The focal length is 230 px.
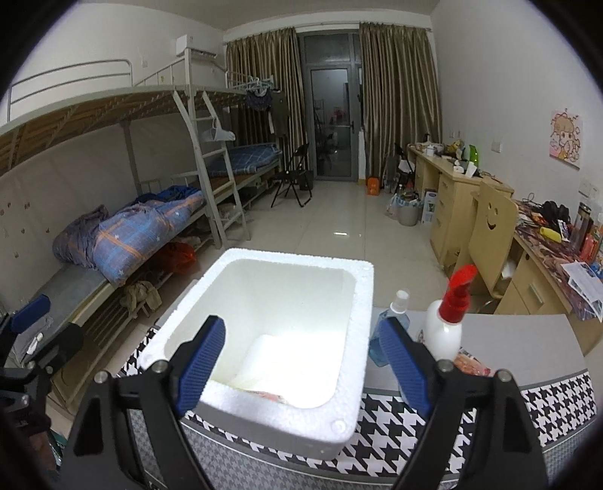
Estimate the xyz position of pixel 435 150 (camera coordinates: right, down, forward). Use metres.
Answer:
(1.525, -1.216, 2.119)

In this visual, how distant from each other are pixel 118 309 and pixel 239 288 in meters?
1.655

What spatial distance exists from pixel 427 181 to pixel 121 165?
318.2 cm

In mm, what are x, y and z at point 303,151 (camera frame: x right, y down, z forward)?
(19, -1218, 2476)

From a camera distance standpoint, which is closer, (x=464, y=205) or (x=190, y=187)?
(x=464, y=205)

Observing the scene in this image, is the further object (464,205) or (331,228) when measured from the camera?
(331,228)

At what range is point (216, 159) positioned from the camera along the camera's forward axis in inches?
117.66

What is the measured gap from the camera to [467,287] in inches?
6.35

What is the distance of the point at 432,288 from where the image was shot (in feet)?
4.833

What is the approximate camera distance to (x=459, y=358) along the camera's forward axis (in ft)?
0.845

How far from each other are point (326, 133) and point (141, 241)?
3.257 m

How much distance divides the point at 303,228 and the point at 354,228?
0.512 metres

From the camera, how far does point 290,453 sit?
19.8cm

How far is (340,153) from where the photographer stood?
11.417ft

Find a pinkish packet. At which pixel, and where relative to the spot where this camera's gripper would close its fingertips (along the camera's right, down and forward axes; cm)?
[471, 366], offset (24.3, 12.0, 10.8)

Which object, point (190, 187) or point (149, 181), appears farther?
point (149, 181)

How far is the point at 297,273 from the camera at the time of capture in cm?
25.0

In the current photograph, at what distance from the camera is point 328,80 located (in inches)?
111.89

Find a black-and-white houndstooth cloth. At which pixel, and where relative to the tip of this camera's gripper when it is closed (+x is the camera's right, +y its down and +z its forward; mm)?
[415, 434], offset (140, 184, 69)

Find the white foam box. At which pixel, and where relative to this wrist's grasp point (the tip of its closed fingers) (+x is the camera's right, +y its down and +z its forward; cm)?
(362, 302), offset (5.1, 0.2, 6.2)
